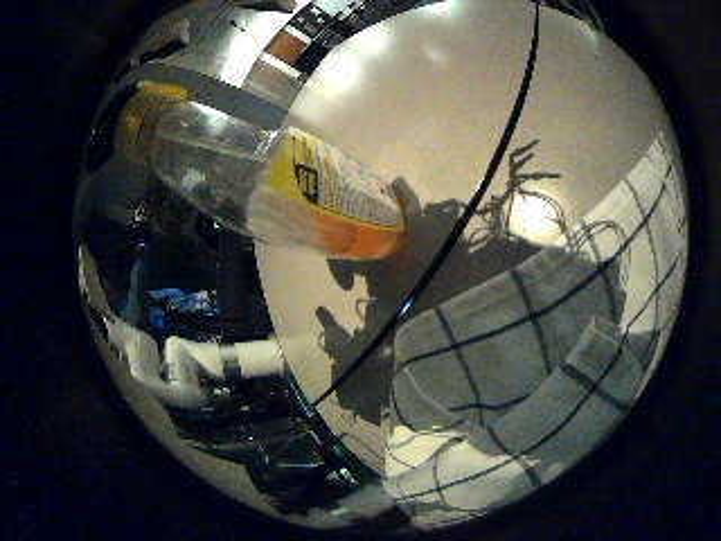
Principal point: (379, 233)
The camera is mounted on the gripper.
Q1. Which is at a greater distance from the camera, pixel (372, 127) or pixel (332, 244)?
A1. Pixel (372, 127)

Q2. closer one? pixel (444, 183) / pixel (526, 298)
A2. Pixel (526, 298)

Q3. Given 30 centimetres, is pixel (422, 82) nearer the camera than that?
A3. Yes

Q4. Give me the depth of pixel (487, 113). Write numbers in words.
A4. Eleven centimetres

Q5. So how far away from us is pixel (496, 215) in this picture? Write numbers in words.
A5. Ten centimetres

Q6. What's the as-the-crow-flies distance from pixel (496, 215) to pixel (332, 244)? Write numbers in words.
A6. Ten centimetres

